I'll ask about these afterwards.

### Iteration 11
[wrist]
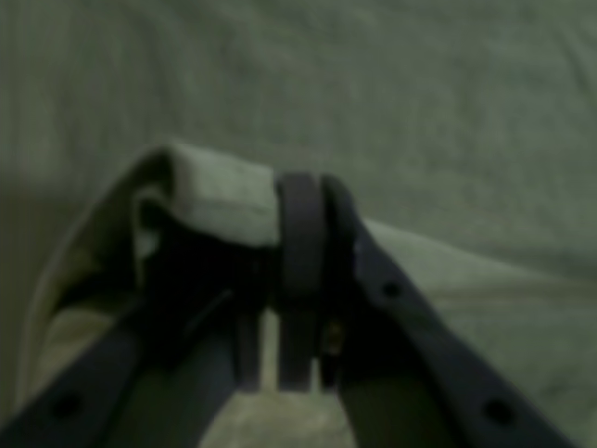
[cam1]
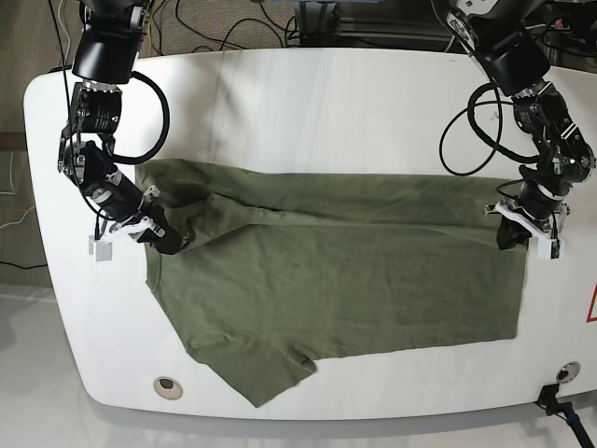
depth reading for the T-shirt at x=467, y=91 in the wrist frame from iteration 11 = 9.2 inches
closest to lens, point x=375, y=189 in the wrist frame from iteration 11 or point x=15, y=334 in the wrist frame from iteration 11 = point x=15, y=334 in the wrist frame from iteration 11

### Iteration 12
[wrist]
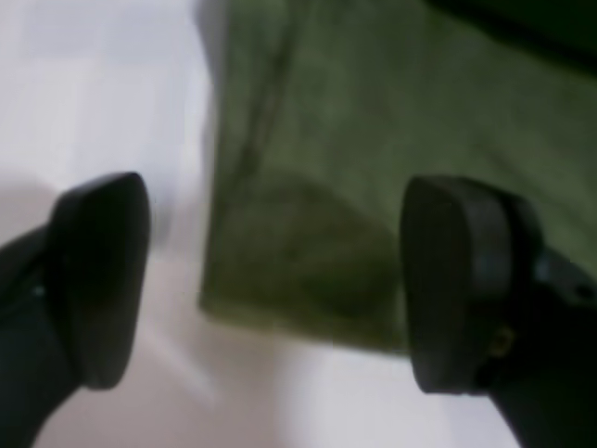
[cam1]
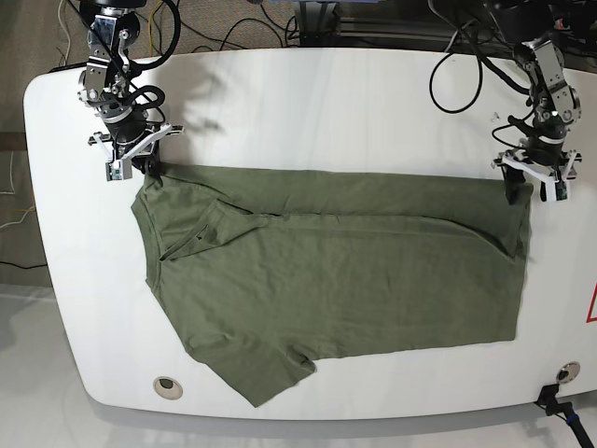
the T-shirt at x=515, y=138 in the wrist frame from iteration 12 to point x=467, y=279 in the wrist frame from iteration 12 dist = 3.4 inches
